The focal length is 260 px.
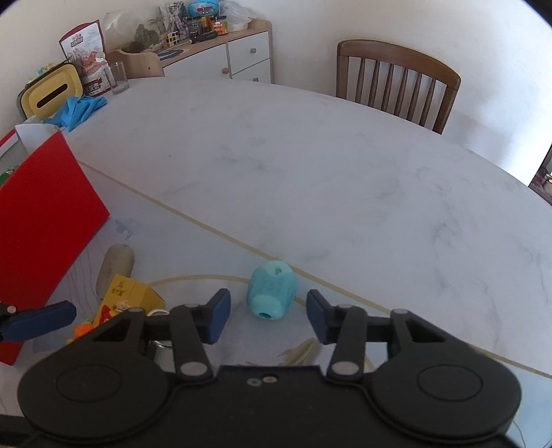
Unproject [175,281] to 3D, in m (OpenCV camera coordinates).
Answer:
(-0.072, 0.035, 0.183)

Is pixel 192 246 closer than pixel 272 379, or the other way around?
pixel 272 379

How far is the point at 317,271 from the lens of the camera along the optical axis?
0.18 metres

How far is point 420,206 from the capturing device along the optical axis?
21.6 cm

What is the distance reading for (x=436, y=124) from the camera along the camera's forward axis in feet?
2.38

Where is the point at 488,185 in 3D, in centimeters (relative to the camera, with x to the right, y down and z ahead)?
(27.4, -6.3, 23.3)

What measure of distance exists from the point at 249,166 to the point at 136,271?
5.89 inches

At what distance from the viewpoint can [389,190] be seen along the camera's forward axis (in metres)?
0.23

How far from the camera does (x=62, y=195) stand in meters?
0.16

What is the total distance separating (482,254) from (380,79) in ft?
2.78

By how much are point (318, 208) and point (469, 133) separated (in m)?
0.99

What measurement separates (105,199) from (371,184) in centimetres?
28.5

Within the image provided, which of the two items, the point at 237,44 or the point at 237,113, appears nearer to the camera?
the point at 237,113

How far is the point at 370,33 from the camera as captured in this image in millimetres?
669

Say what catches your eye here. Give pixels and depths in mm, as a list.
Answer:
- white marble-patterned tabletop [311, 179]: 241 mm
- turquoise barrel-shaped toy [273, 289]: 155 mm
- wooden chair [402, 88]: 732 mm

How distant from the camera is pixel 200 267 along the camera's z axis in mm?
190

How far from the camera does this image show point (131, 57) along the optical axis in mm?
507

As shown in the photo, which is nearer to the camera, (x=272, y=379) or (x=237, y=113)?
(x=272, y=379)
